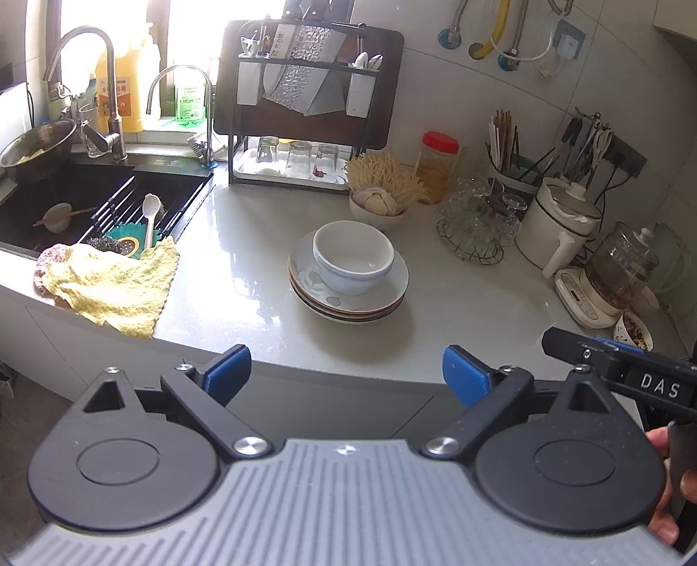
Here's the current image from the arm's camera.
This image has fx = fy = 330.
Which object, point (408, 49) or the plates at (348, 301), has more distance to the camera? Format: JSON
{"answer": "point (408, 49)"}
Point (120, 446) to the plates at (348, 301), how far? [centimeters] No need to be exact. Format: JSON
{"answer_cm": 42}
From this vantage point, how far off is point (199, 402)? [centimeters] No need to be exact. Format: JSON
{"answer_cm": 7}
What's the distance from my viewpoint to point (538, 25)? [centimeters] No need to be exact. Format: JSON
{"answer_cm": 52}
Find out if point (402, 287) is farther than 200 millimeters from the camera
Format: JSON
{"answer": true}
